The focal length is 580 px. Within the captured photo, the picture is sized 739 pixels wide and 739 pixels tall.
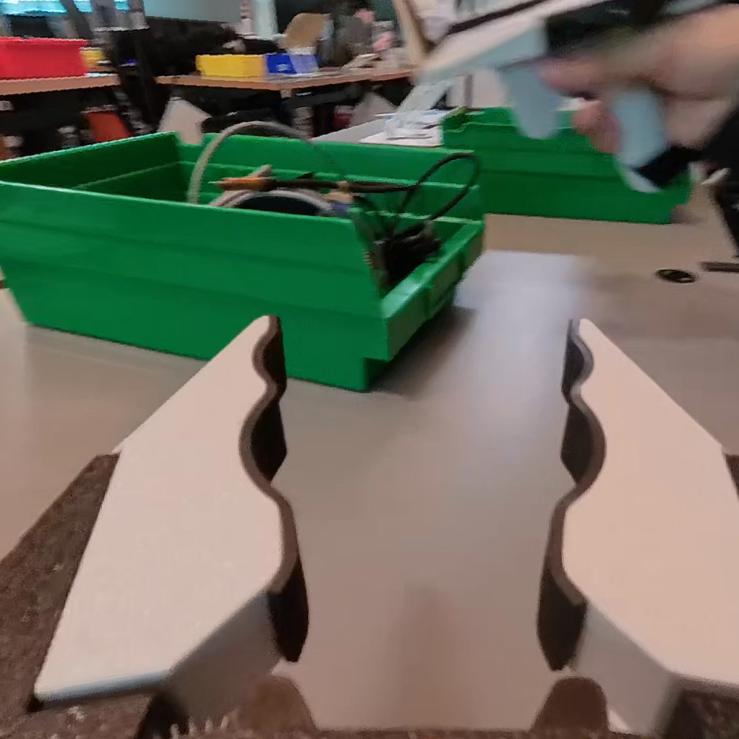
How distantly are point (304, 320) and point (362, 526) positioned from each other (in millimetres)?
126

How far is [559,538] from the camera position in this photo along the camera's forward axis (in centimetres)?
7.5

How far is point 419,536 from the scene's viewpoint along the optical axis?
9.38 inches

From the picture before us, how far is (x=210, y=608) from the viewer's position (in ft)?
0.229

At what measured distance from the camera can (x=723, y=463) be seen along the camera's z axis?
85 mm

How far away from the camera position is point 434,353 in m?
0.380

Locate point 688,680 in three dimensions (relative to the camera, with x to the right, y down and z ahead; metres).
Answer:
(0.034, 0.033, 0.058)

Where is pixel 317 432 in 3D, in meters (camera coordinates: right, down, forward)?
(-0.025, 0.034, 0.307)

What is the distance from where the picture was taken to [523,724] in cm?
16.8

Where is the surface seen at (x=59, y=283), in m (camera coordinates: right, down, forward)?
(-0.193, -0.053, 0.394)

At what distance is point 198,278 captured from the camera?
0.339m

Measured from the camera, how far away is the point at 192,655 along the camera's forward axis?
6.5 centimetres

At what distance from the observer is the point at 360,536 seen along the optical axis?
24.0 centimetres
